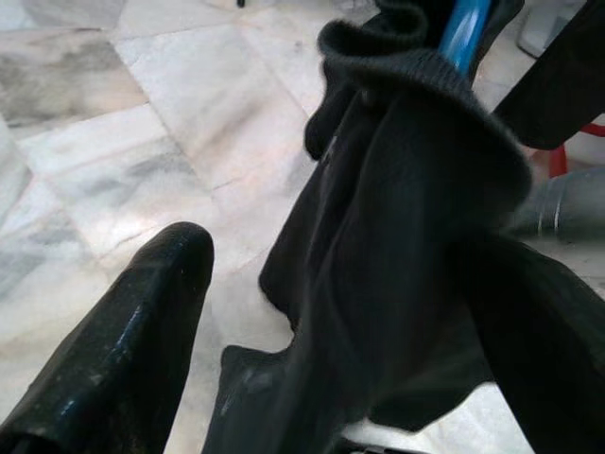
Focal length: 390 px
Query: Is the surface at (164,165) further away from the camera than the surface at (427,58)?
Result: yep
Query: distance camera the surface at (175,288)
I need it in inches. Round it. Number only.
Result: 3
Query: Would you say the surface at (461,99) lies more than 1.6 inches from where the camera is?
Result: yep
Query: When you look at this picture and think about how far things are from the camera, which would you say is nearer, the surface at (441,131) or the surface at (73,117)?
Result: surface at (441,131)
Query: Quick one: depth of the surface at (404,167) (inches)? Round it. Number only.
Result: 3
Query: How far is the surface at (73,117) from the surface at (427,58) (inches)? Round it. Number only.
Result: 41
